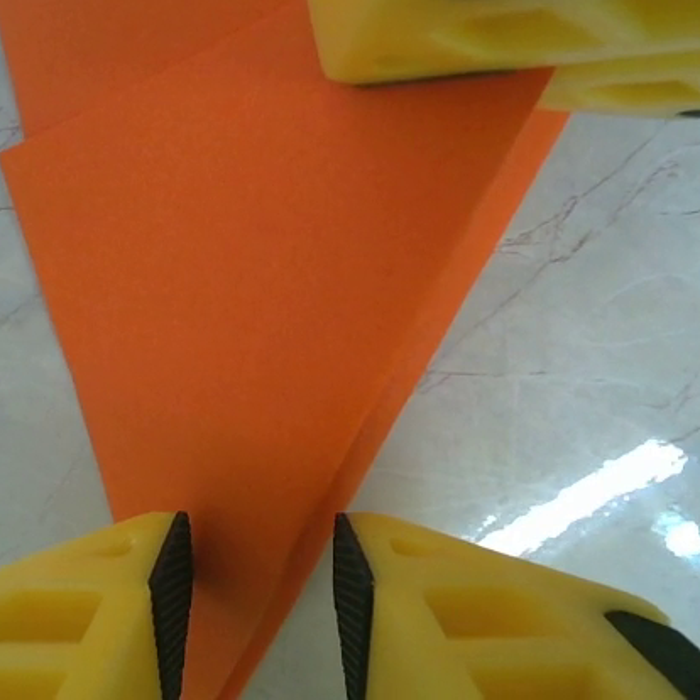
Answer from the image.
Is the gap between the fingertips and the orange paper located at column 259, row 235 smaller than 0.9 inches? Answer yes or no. No
